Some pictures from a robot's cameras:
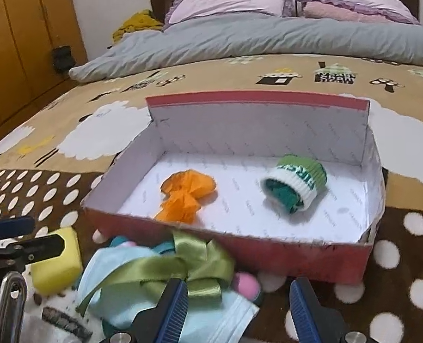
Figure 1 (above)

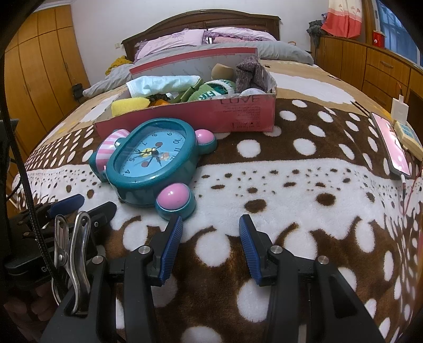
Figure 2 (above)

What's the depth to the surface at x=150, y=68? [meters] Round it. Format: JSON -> {"value_m": 0.27}
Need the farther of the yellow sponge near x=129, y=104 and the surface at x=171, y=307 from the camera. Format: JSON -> {"value": "yellow sponge near x=129, y=104"}
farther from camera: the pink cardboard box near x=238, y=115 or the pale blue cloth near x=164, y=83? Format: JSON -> {"value": "pale blue cloth"}
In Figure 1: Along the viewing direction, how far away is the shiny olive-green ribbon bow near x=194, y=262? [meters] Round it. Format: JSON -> {"value_m": 0.19}
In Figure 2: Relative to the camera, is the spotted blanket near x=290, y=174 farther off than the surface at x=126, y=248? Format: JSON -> {"value": true}
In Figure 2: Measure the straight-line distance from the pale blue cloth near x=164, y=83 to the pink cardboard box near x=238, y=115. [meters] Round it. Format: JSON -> {"value_m": 0.14}
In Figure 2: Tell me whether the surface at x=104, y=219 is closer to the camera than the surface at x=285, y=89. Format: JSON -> {"value": true}
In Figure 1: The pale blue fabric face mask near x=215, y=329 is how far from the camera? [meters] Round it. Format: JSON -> {"value_m": 0.15}
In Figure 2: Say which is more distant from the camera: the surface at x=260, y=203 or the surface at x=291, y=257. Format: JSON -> {"value": "surface at x=260, y=203"}
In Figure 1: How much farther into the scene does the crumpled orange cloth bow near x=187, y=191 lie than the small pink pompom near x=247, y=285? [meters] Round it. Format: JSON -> {"value_m": 0.10}
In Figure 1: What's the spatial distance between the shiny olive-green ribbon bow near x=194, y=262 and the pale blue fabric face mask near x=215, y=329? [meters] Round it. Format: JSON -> {"value_m": 0.05}
